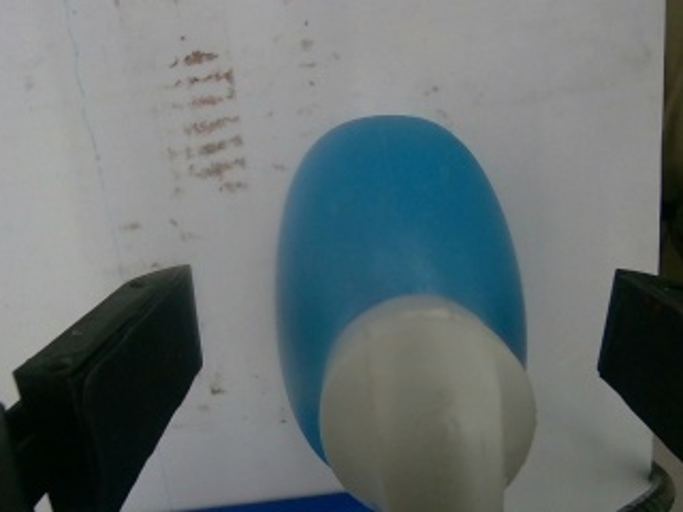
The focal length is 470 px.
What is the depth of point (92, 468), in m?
0.062
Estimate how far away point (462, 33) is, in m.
0.236
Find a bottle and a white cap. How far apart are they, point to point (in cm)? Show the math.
Bottle: at (400, 310), depth ≈ 7.1 cm
White cap: at (425, 395), depth ≈ 6.1 cm
Gap in the image plane ≈ 1.0 cm
Depth gap = 7.1 - 6.1 = 1.0 cm
Total distance = sqrt(gap in the image plane^2 + depth gap^2) = sqrt(1.0^2 + 1.0^2) = 1.4 cm
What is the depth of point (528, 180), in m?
0.251
